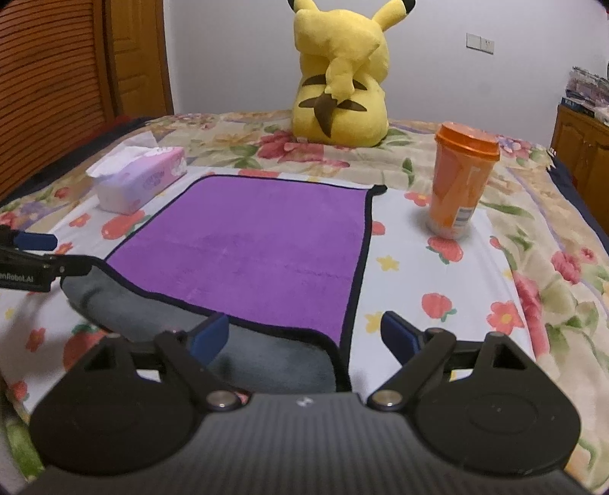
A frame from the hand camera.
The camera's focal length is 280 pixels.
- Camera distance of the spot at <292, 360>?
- 7.2 inches
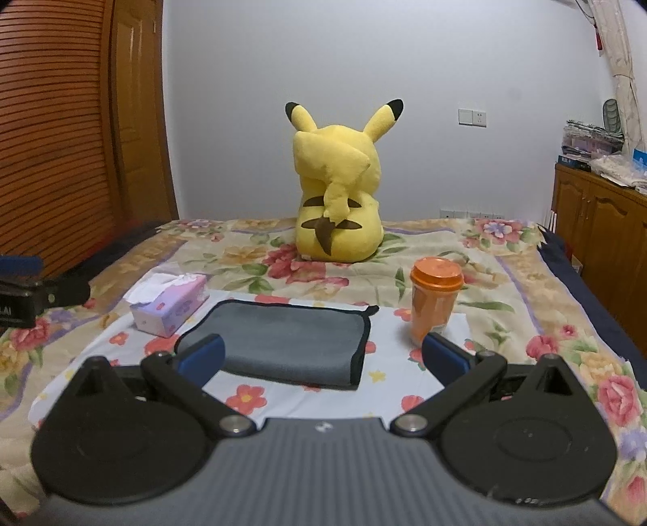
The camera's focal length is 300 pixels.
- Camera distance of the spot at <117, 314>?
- 22.9 inches
